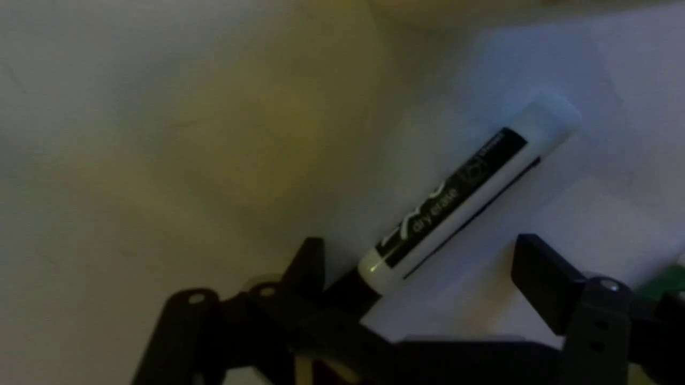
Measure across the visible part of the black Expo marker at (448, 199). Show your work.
Actual size ≈ 1.8 cm
Edge pixels: (437, 187), (468, 223)
Size in pixels = √((468 − 437)² + (223 − 187)²) = 48 px
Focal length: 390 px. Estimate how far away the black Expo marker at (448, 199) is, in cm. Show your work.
Depth = focal length × actual size / size in pixels = 390 × 1.8 / 48 = 14.6 cm
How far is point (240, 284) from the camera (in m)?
0.157
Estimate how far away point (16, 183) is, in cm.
14.3
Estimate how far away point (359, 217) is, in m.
0.152
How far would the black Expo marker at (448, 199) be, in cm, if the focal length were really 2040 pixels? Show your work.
Depth = focal length × actual size / size in pixels = 2040 × 1.8 / 48 = 76.5 cm
